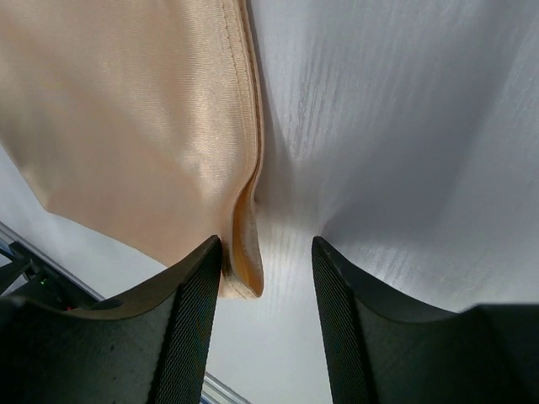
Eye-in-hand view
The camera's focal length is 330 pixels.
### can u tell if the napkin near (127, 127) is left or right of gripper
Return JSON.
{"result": "left"}

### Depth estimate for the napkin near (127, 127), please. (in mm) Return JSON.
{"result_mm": 174}

